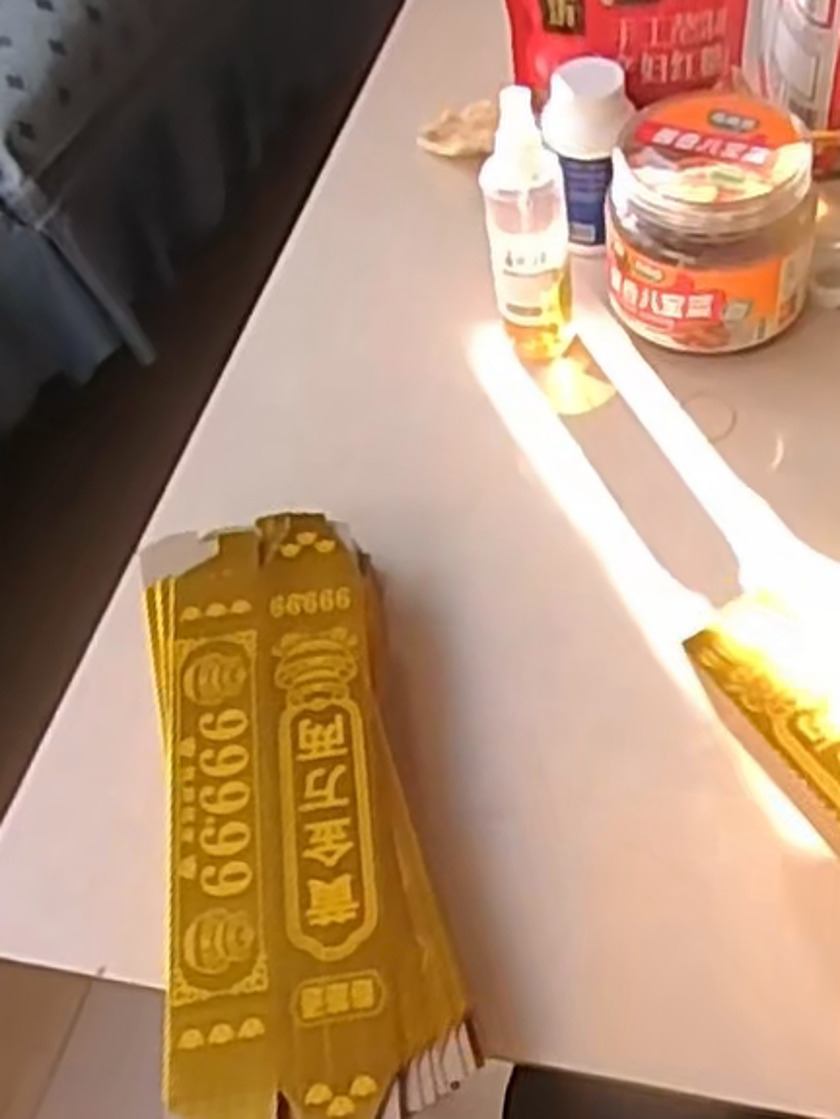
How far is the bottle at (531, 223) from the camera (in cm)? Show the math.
Edges: (509, 85), (545, 364)
Real size ≈ 14.4 cm
Size in the image = sqrt((545 - 509)^2 + (364 - 85)^2) = 281 px
Focal length ≈ 1230 px
Depth = focal length * real size / size in the image = 1230 * 14.4 / 281 = 63.0 cm
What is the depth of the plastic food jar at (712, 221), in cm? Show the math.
Edges: (710, 91), (710, 354)
Real size ≈ 14.2 cm
Size in the image = 354 - 91 = 263 px
Depth = focal length * real size / size in the image = 1230 * 14.2 / 263 = 66.4 cm
